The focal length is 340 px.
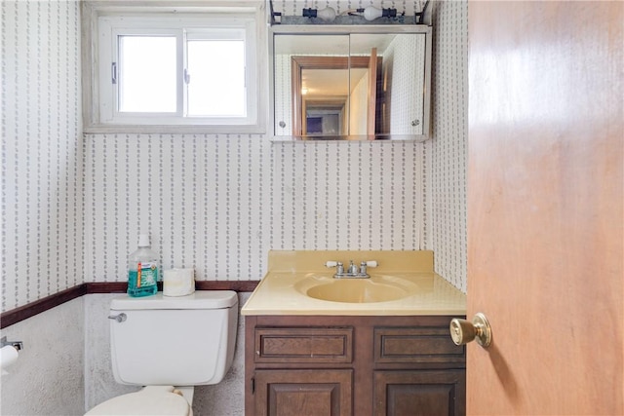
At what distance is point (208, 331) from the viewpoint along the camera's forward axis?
1336 millimetres

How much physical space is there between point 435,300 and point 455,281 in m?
0.20

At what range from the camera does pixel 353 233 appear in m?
1.56

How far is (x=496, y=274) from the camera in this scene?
585 millimetres

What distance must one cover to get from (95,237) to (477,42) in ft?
5.28

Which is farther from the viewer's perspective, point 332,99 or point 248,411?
point 332,99

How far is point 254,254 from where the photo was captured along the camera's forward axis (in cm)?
156

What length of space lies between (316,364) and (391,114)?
3.29ft

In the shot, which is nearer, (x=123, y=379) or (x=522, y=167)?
(x=522, y=167)

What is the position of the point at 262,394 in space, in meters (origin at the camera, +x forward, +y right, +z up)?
(1.04, -0.15, -0.57)

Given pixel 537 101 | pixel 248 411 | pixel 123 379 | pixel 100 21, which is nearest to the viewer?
pixel 537 101

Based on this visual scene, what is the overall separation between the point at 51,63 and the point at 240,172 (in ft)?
2.68

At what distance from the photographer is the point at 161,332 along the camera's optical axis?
1.33m

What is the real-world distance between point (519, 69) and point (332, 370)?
0.92 m

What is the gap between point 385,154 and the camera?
61.4 inches

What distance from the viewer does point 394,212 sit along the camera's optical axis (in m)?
1.56

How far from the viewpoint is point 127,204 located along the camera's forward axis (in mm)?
1526

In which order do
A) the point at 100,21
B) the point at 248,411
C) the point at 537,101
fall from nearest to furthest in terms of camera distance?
the point at 537,101, the point at 248,411, the point at 100,21

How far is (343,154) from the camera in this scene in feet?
5.11

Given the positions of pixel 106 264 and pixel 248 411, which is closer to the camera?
pixel 248 411

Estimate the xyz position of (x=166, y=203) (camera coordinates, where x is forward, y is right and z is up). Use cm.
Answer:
(153, -65, 2)

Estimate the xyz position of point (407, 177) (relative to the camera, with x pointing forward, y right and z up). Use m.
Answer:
(1.56, 0.43, 0.14)

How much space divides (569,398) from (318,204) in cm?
120
